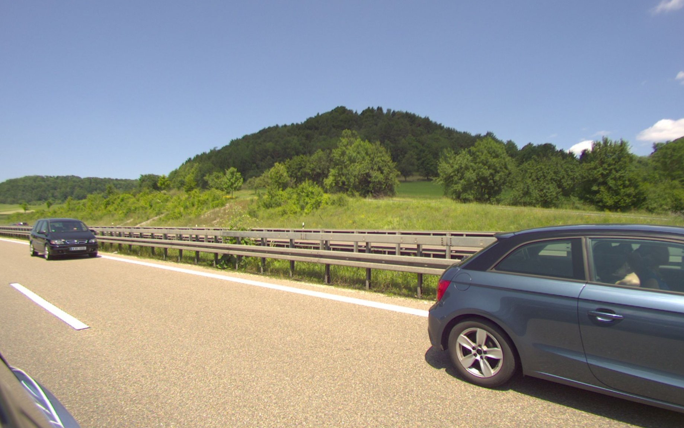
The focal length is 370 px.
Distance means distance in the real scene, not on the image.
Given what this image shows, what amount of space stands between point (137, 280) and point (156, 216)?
73.5 meters

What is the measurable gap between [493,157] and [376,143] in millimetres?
19105

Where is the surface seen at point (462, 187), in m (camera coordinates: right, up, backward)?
(17.97, 3.89, -55.69)

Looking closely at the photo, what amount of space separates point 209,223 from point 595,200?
55.9 m

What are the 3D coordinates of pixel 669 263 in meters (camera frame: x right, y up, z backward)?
(2.24, -0.33, -2.55)

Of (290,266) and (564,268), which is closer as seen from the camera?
(564,268)

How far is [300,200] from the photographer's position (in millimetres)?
50875

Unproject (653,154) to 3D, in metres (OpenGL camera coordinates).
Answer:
(45.59, 8.53, -54.63)

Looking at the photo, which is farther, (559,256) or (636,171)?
(636,171)

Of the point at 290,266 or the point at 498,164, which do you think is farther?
the point at 498,164

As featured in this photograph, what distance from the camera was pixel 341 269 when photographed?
9192 millimetres

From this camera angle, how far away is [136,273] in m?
10.7

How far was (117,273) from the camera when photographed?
428 inches

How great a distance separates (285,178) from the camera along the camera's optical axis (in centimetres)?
5801

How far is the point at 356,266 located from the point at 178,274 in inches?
211

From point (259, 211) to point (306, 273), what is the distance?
4590 cm

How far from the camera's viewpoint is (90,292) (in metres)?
7.81

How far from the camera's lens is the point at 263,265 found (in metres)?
11.0

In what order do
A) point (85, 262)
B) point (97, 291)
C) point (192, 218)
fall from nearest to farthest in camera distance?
point (97, 291) → point (85, 262) → point (192, 218)

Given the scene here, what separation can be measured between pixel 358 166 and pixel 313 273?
178 ft

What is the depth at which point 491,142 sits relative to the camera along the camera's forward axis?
58.3m

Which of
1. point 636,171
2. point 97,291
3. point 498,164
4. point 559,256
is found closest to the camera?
point 559,256

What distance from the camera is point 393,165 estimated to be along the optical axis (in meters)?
63.7
